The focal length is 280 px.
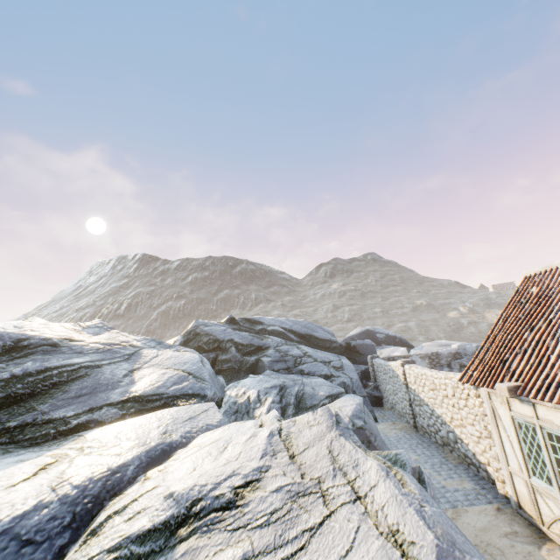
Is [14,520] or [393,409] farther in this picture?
[393,409]

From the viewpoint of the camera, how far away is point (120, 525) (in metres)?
3.41

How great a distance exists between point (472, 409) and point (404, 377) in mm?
5275

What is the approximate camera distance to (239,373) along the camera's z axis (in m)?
17.1

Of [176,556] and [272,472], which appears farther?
[272,472]

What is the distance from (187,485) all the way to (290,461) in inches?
53.0

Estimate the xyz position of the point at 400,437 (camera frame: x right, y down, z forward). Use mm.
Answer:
(5495, 7174, 12789)

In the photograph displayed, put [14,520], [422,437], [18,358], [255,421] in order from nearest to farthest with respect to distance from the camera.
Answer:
[14,520]
[255,421]
[18,358]
[422,437]

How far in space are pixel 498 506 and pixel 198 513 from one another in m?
8.33

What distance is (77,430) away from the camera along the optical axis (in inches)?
279

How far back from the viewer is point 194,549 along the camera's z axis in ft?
9.21

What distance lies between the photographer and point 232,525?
9.75 feet

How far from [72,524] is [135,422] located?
3.18 meters

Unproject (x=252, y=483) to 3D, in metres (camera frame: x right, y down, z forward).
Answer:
(-0.34, 2.50, 3.44)

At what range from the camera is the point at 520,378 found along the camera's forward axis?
21.6 ft

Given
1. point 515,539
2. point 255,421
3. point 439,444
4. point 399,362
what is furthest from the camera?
point 399,362

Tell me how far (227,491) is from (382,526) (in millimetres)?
1741

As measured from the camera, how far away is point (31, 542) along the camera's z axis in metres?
3.45

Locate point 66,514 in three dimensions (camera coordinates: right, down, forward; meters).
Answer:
(-2.93, 3.22, 3.83)

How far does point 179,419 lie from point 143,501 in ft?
10.5

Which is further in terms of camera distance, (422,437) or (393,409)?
(393,409)

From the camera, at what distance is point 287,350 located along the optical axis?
1856 centimetres

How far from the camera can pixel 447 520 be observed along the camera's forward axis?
8.65 ft
